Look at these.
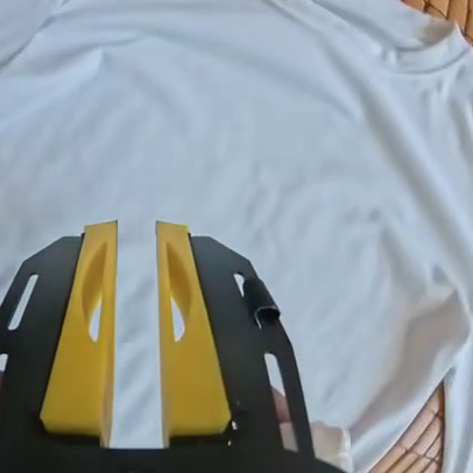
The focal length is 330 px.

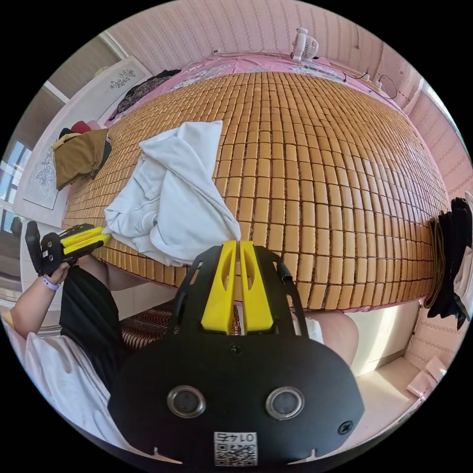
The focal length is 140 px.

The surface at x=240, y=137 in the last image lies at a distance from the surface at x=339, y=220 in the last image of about 224 mm.
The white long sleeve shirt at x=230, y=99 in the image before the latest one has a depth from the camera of 214 mm.
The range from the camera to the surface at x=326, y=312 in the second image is 166 mm.
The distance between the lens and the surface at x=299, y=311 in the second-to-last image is 224 mm.
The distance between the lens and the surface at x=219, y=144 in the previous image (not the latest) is 214 mm.
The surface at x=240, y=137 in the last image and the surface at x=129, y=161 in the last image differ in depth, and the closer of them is the surface at x=240, y=137 in the last image.
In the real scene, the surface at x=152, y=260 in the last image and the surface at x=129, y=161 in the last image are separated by 312 mm, point to point.
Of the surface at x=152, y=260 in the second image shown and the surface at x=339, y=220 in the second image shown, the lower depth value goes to the surface at x=339, y=220 in the second image shown.
